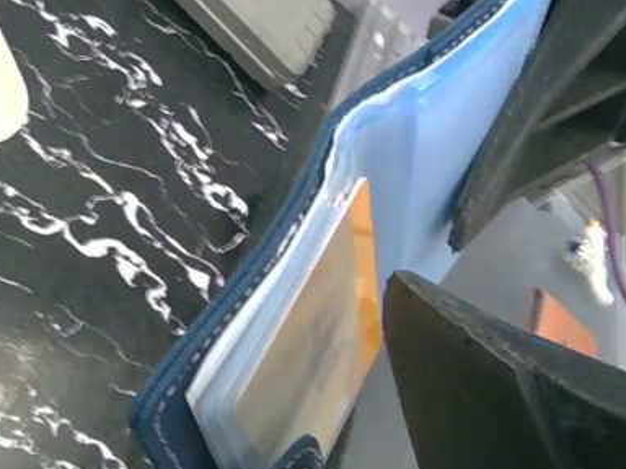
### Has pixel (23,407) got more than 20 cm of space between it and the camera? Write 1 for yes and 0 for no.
1

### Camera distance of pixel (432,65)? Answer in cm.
16.3 cm

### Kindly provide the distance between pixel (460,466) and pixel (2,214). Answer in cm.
38.5 cm

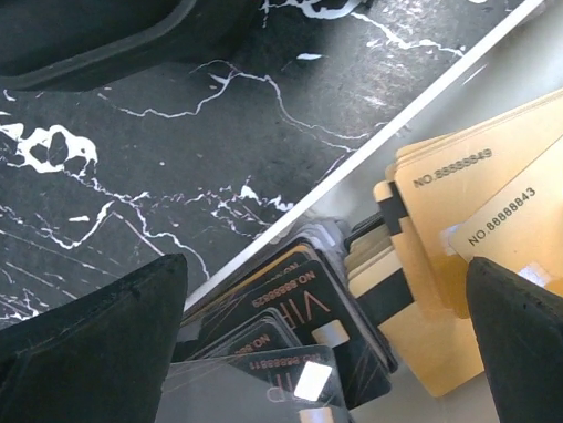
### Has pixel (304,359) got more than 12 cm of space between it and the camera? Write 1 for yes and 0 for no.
1

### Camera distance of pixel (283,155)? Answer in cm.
21.9 cm

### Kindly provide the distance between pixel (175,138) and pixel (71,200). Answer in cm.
6.6 cm

